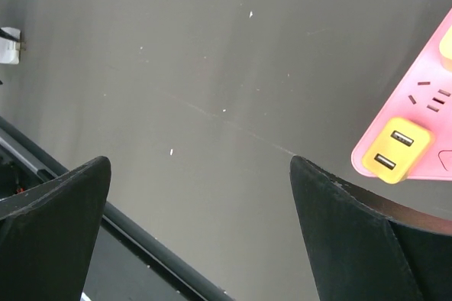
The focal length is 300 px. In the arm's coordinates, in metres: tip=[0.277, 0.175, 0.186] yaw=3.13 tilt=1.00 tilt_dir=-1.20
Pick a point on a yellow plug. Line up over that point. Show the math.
Yellow plug: at (401, 143)
Going straight down, the gripper lands at: (289, 145)
Error right in the picture ≈ 0.091 m
Error up in the picture ≈ 0.008 m
Picture right, in the arm's axes = (cos(yaw), sin(yaw)) = (cos(3.13), sin(3.13)) = (-1.000, 0.012)
Picture up, in the arm's axes = (-sin(yaw), cos(yaw)) = (-0.012, -1.000)
Move = error right · picture right + error up · picture up = 0.091 · (-1.000, 0.012) + 0.008 · (-0.012, -1.000) = (-0.091, -0.007) m
Goal = tip + move = (0.277, 0.175) + (-0.091, -0.007) = (0.186, 0.168) m
Length of the move = √((-0.091)² + (-0.007)²) = 0.091 m
Lined up before the move (within 0.02 m)? 0.091 ≥ 0.02, so no
